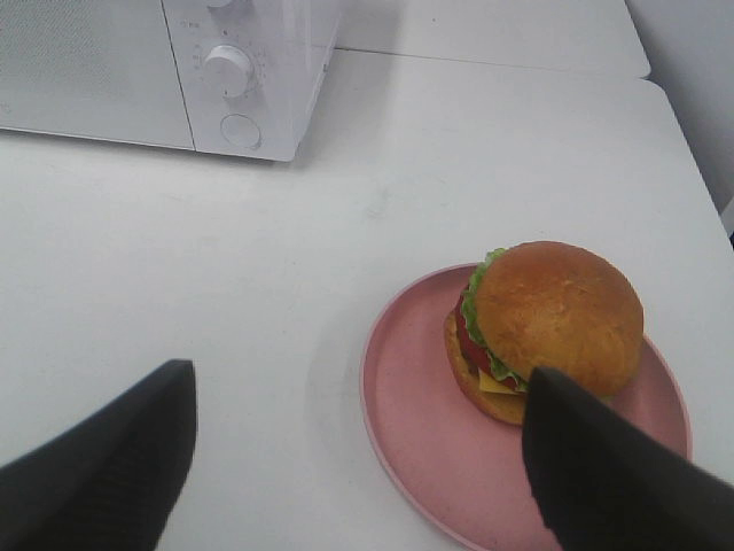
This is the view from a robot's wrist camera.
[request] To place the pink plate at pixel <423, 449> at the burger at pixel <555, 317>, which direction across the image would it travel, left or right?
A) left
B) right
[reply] B
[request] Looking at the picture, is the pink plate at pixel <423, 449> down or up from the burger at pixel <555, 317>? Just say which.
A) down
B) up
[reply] A
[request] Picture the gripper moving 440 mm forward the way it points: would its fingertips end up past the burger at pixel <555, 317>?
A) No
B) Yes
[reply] B
